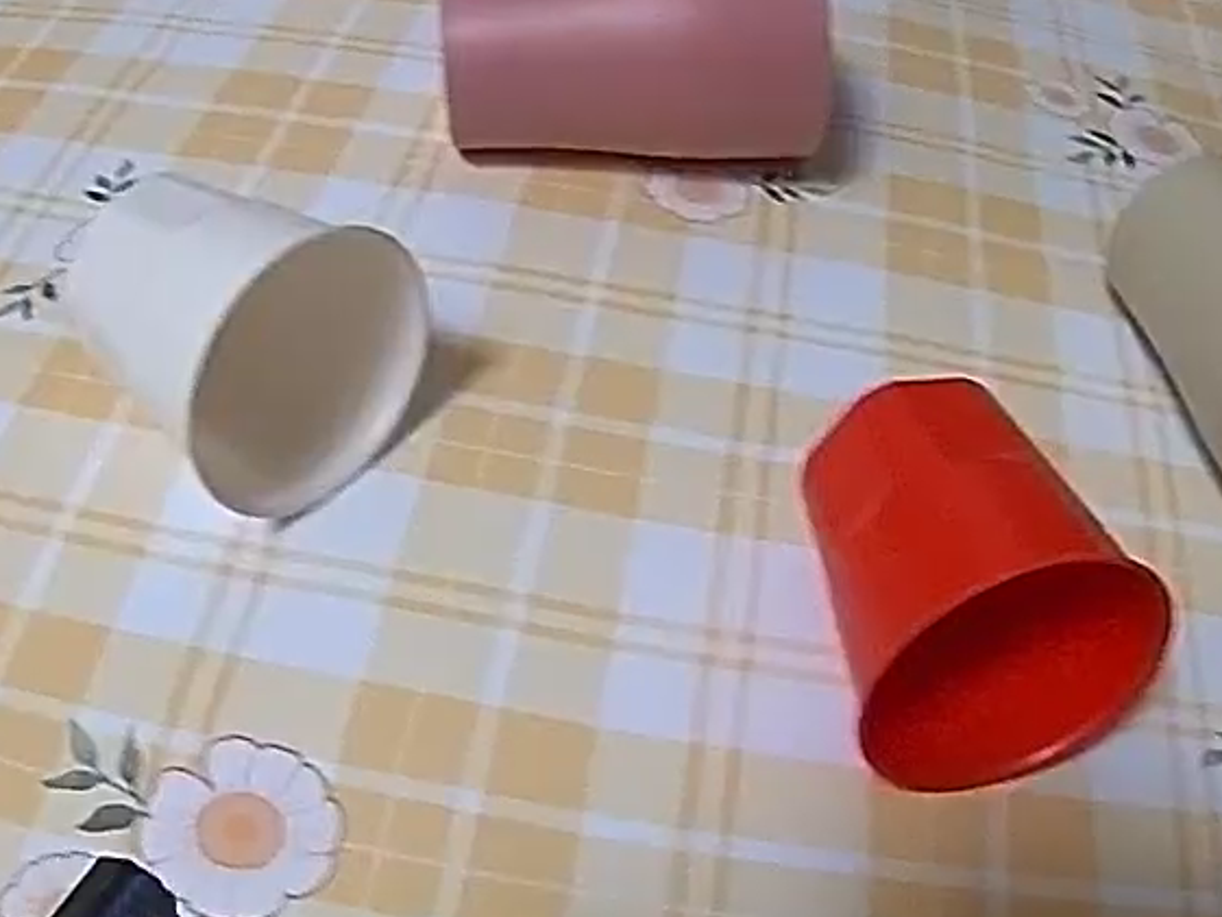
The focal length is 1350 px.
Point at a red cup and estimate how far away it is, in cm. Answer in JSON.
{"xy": [1031, 637], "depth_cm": 28.1}
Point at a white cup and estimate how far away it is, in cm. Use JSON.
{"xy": [269, 332], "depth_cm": 26.3}
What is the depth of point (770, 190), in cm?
39.3
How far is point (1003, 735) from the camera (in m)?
0.275
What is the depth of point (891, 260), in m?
0.380
